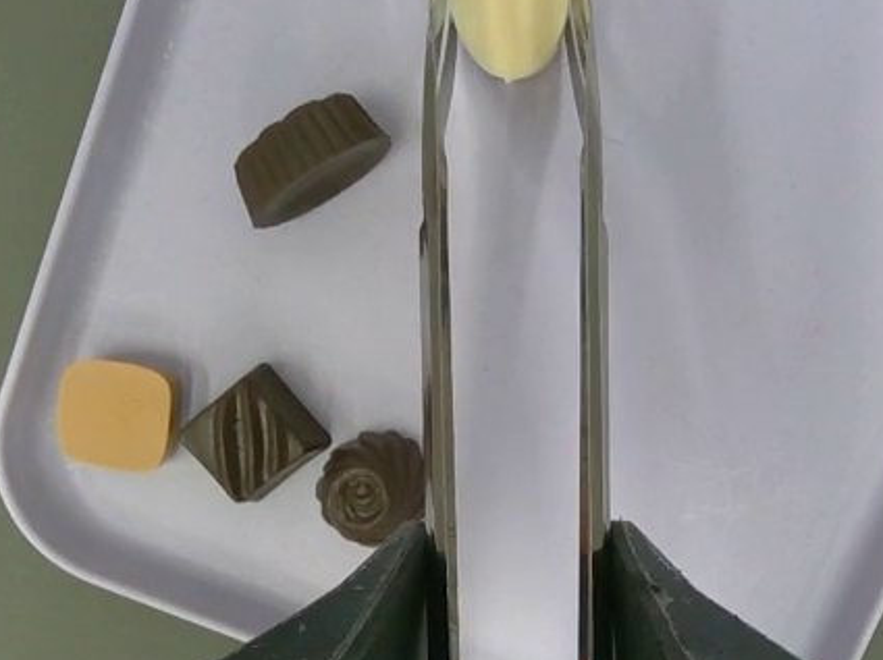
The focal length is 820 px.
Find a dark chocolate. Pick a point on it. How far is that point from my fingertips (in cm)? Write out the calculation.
Where the fingertips would meet: at (519, 538), depth ≈ 14.9 cm
Dark chocolate: at (325, 146), depth ≈ 18.2 cm
Ahead = object depth − fingertip depth = 18.2 − 14.9 = 3.3 cm
Right of the fingertips ≈ -4.4 cm
Down from the fingertips ≈ -8.3 cm
Distance = √(ahead² + right² + down²) = √(3.3² + (-4.4)² + (-8.3)²) = 10.0 cm
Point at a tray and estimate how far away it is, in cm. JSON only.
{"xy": [861, 115], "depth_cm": 19.9}
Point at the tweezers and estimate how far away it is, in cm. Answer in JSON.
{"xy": [441, 46], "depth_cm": 19.5}
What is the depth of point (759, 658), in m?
0.086
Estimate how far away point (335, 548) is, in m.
0.212
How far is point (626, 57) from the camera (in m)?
0.197
